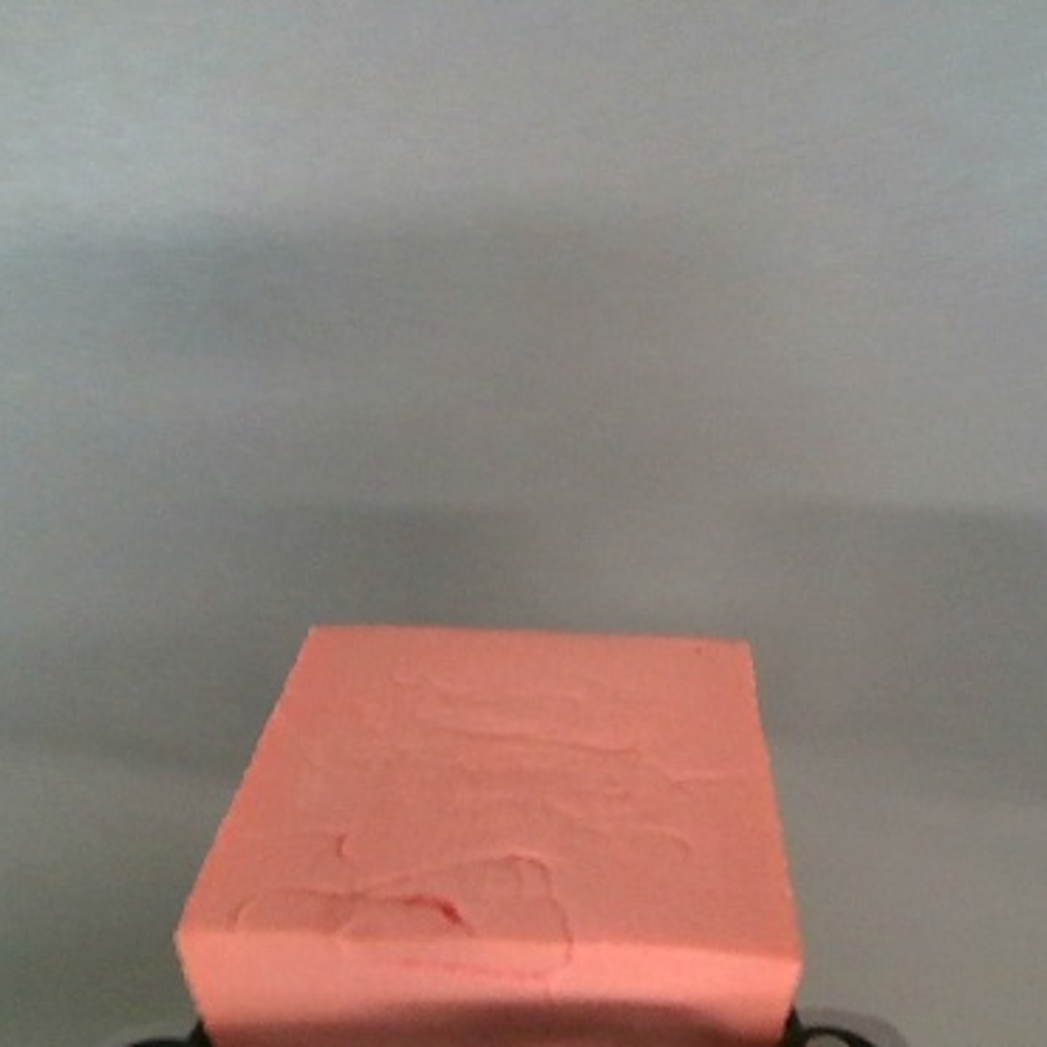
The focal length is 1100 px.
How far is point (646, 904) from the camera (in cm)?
11.8
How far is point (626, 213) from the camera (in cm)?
24.0
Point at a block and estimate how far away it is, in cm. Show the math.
Location: (488, 935)
Edges: (179, 926), (796, 926)
Size in the image = 796 - 179 = 617 px
True size ≈ 6.4 cm
Distance from the camera = focal length × true size / size in the image = 1100 × 6.4 / 617 = 11.4 cm
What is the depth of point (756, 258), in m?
0.239
